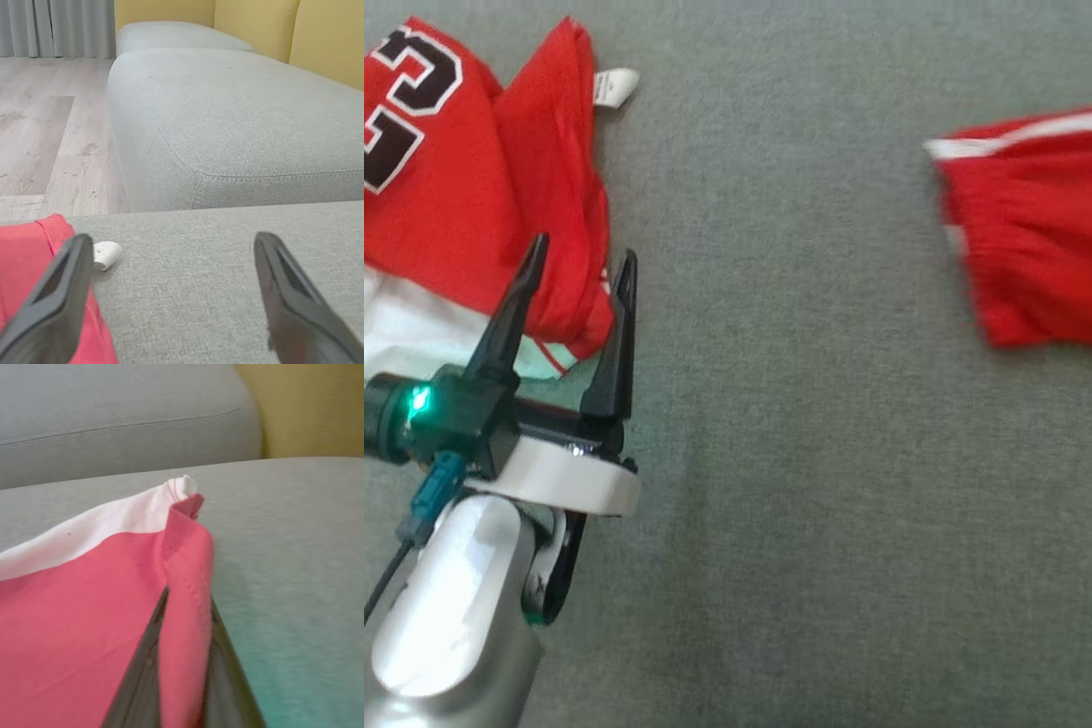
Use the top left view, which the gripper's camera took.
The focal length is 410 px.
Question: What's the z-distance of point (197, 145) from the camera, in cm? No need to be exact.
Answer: Depth: 60 centimetres.

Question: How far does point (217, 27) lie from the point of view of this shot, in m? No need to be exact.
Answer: Estimated at 2.57 metres.

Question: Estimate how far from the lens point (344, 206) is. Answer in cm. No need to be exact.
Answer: Estimated at 38 centimetres.

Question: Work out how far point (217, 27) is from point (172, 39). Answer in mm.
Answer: I get 858 millimetres.

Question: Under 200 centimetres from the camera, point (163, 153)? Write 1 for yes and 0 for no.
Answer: 1

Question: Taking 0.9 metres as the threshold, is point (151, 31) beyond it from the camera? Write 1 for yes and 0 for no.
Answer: 1

